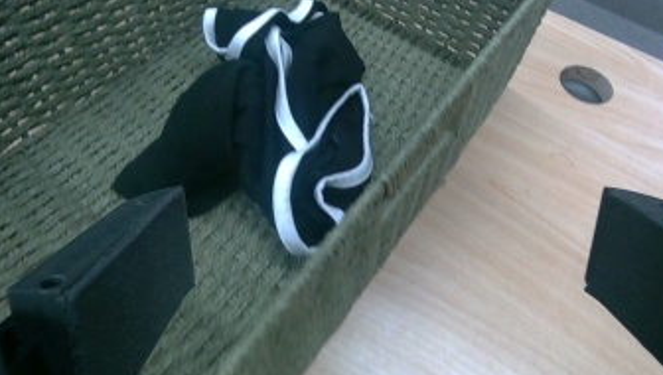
Along the camera's viewing axis, the spot at pixel 279,48 is 28.9 centimetres out.
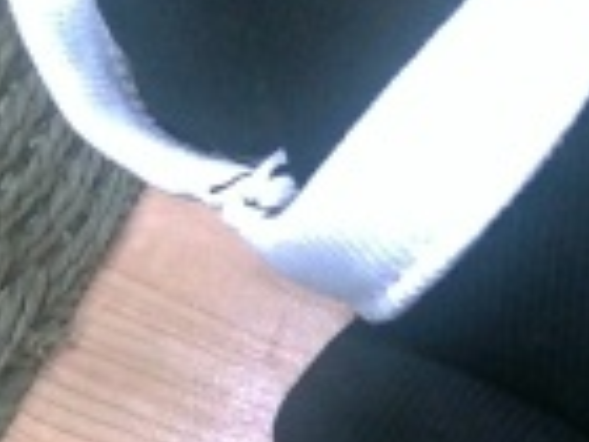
Along the camera's viewing axis, the spot at pixel 27,61 is 16.4 centimetres out.
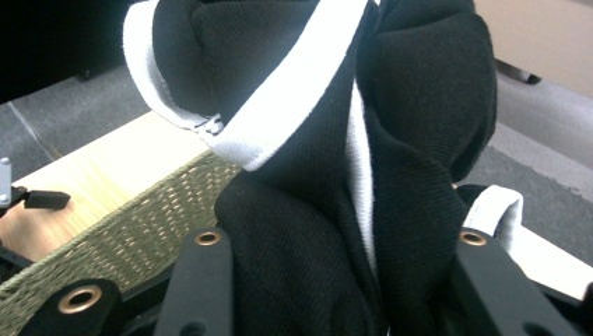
Along the camera's viewing axis, the spot at pixel 93,132 is 131.6 centimetres out.
